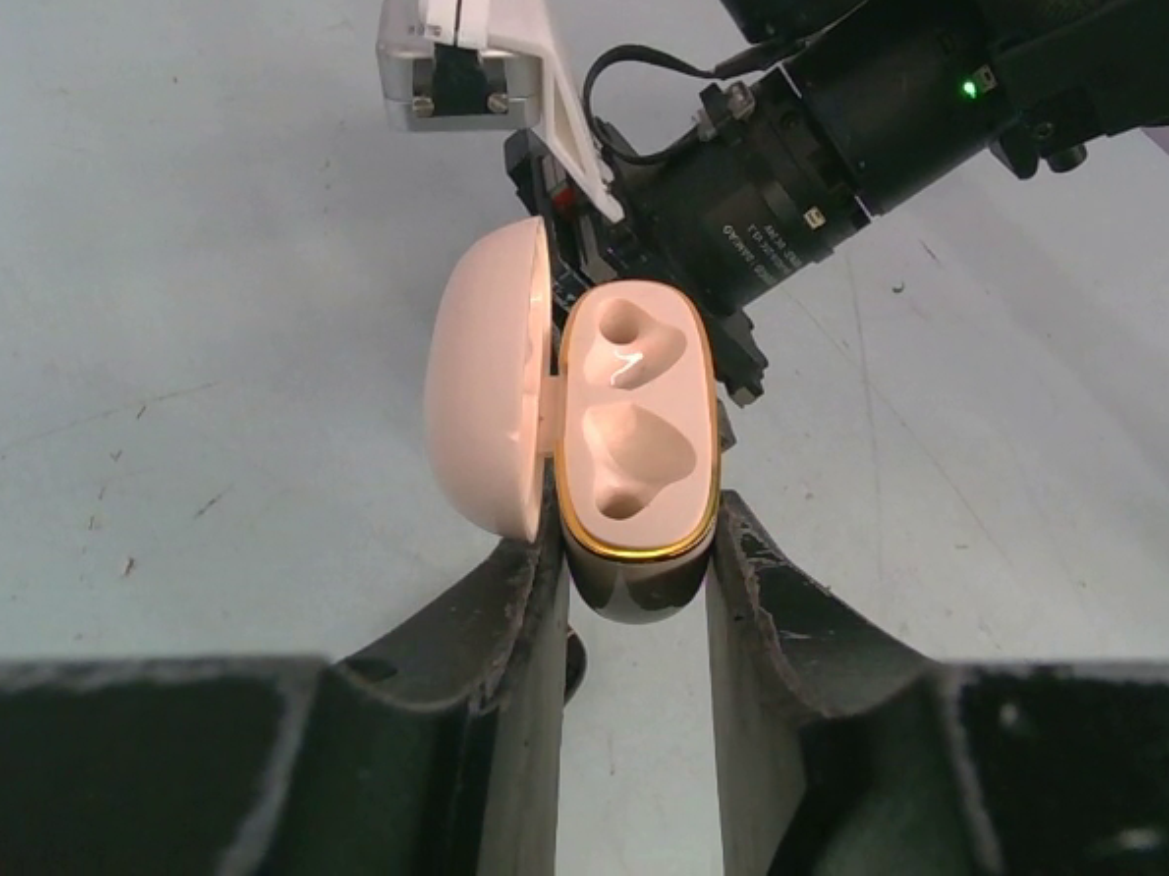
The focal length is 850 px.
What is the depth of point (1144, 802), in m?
0.03
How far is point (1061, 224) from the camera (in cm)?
56.9
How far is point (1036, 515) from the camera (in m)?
0.41
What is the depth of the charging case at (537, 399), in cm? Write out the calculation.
Actual size ~ 4.3 cm
Edges: (431, 345), (719, 491)
Apparent size = sqrt((719 - 431)**2 + (491 - 345)**2) = 323 px
Depth = focal length * actual size / apparent size = 850 * 4.3 / 323 = 11.3 cm
